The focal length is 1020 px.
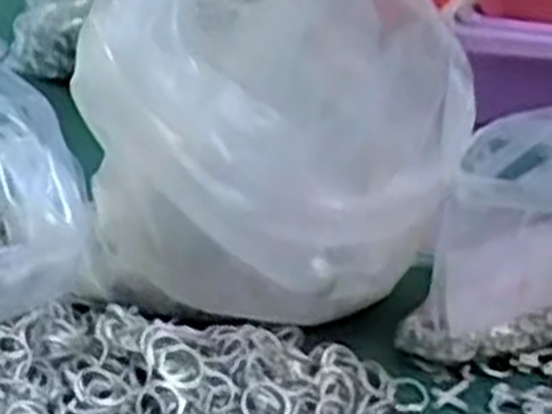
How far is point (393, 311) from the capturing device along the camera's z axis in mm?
570

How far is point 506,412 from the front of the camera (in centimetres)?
50.3

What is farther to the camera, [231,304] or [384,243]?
[231,304]

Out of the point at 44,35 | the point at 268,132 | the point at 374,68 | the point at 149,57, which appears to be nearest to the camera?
the point at 268,132

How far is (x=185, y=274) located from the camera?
1.689ft

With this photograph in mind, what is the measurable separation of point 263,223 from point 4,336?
13.5 centimetres

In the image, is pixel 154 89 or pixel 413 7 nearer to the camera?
pixel 154 89

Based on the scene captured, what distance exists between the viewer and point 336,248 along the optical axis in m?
0.488

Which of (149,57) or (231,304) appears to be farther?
(231,304)

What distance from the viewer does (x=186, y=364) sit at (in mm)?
474

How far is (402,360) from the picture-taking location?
0.544 m

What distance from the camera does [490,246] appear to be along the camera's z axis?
1.621 feet

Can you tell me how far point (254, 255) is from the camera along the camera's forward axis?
0.469m

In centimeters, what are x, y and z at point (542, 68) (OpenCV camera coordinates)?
(18.2, -9.5, 71.2)

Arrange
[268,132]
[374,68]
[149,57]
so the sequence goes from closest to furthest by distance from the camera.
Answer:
[268,132] < [149,57] < [374,68]

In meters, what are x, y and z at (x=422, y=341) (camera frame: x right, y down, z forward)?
(0.076, 0.070, 0.534)

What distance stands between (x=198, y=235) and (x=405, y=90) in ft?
0.426

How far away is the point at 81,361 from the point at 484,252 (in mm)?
200

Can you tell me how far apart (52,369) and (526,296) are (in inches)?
9.45

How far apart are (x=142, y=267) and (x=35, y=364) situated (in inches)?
3.74

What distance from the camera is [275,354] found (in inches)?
20.05

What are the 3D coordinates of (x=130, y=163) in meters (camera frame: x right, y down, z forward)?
(-0.069, -0.021, 0.482)

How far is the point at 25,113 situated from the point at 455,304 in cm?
24.7
